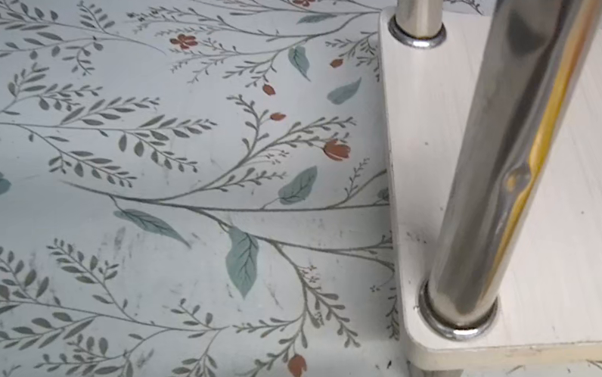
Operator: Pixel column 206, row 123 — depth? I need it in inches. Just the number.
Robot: 13.2
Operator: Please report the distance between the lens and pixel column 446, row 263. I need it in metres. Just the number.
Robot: 0.157
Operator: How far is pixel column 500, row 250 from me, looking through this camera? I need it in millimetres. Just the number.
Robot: 140
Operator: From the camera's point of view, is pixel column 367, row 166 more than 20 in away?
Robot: No.
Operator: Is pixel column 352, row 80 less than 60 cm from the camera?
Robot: Yes.
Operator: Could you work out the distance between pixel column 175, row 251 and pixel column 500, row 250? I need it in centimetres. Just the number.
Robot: 18.0
